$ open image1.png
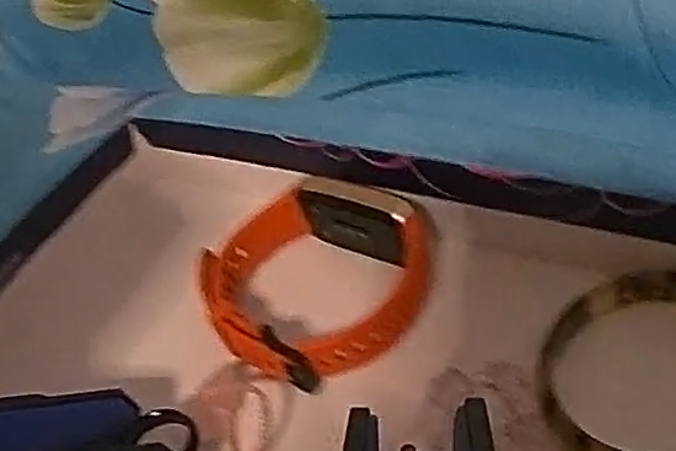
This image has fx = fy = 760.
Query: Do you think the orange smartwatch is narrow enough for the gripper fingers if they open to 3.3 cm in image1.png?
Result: no
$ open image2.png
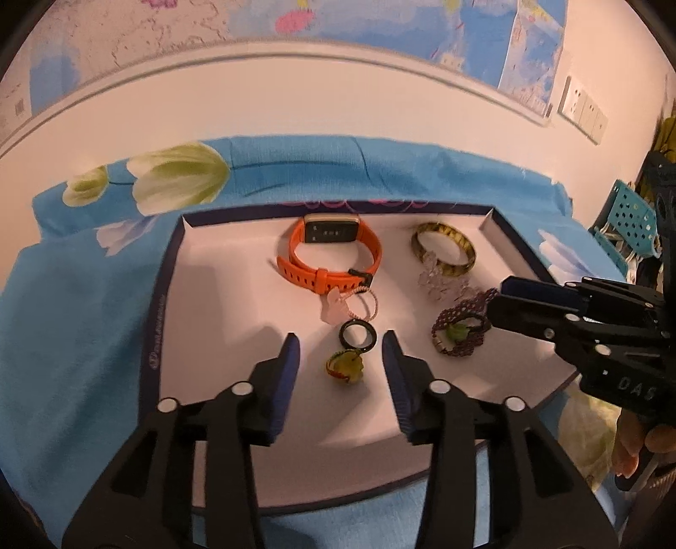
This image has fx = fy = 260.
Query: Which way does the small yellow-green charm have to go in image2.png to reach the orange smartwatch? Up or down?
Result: up
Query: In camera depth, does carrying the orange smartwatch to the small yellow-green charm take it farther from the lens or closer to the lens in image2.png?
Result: closer
